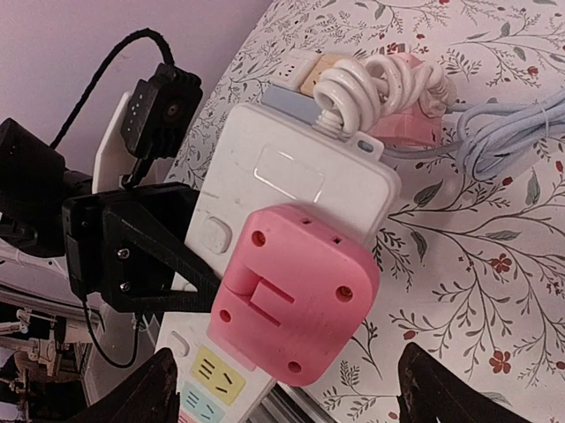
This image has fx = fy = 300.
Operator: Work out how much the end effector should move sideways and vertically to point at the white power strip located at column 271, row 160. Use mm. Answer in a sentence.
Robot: To point right at the white power strip located at column 271, row 160, I need to shift 6 mm left and 55 mm up.
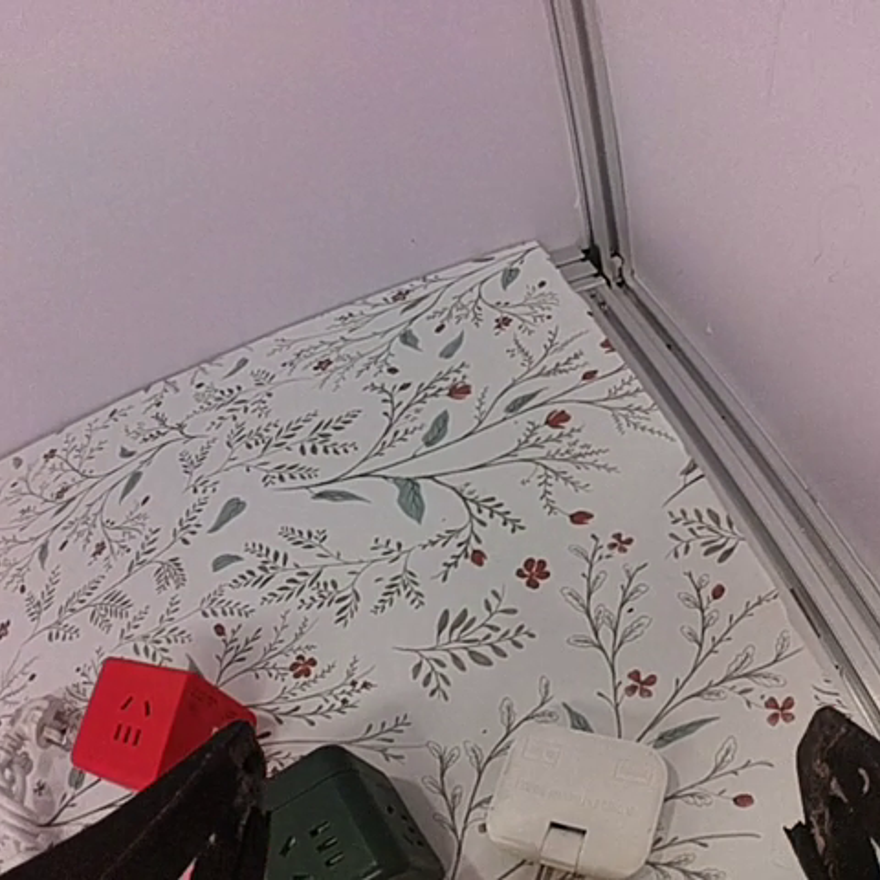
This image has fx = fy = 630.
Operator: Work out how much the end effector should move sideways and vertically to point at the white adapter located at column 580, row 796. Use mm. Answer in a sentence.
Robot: To point right at the white adapter located at column 580, row 796, I need to shift 21 mm right and 127 mm down.
